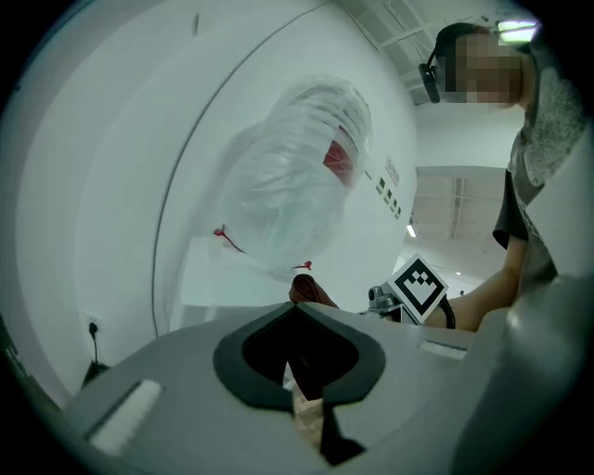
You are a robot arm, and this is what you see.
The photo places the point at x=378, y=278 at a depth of 40.1 inches.
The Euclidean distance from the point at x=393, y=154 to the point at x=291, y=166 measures 43.3 inches.
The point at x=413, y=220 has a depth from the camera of 158.7 inches.
